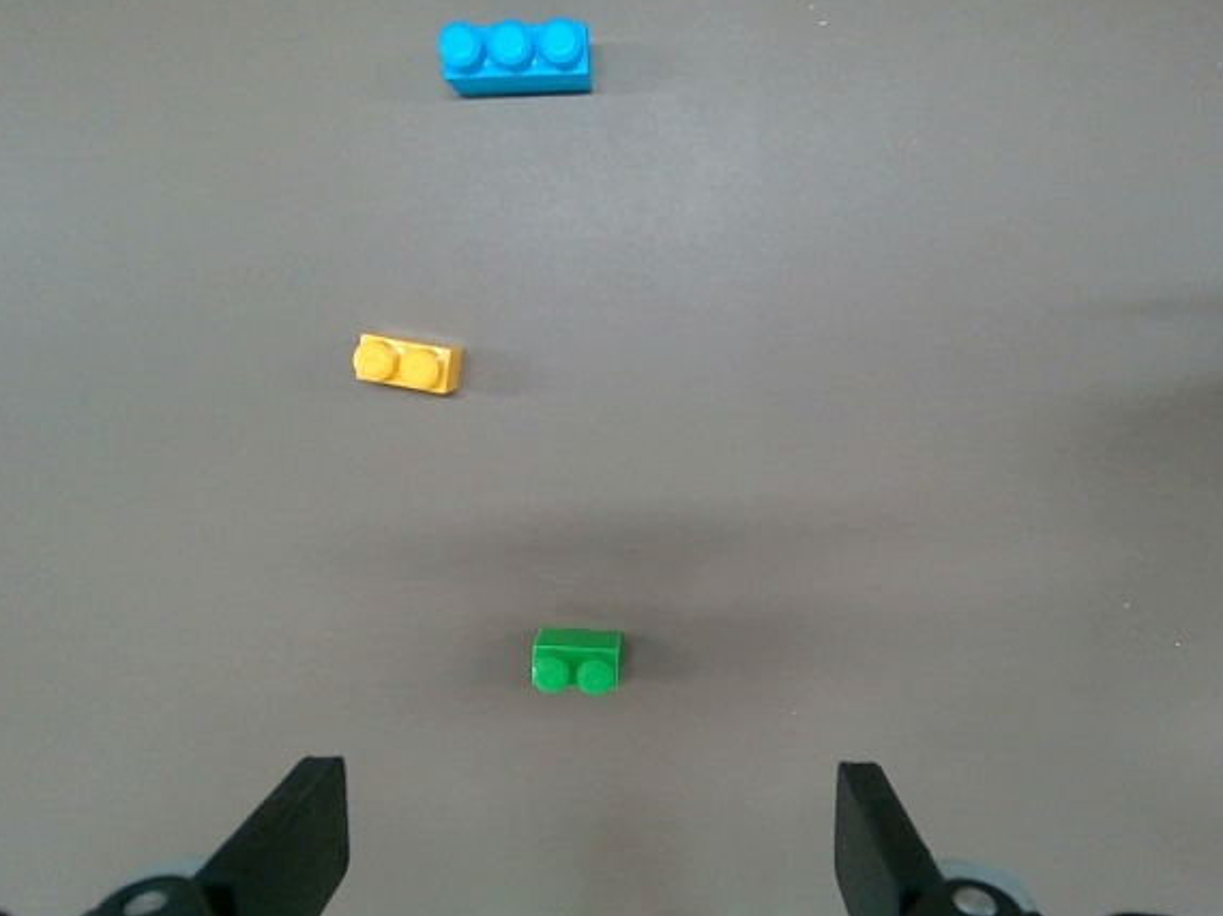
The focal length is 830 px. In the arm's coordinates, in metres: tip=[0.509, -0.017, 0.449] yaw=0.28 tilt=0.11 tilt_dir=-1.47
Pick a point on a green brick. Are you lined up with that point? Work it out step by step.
Green brick: pixel (578, 661)
Going straight down, the gripper lands at: (646, 428)
Offset right in the image ≈ -0.052 m
Offset up in the image ≈ -0.161 m
Image right, in the arm's axes = (cos(yaw), sin(yaw)) = (cos(0.28), sin(0.28)) = (0.961, 0.276)
Image up, in the arm's axes = (-sin(yaw), cos(yaw)) = (-0.276, 0.961)
Move = offset right × image right + offset up × image up = -0.052 × (0.961, 0.276) + (-0.161) × (-0.276, 0.961) = (-0.006, -0.169) m
Target = tip + move = (0.509, -0.017) + (-0.006, -0.169) = (0.503, -0.186) m
Length of the move = √((-0.006)² + (-0.169)²) = 0.169 m
Lined up (within 0.02 m)? 0.169 ≥ 0.02, so no
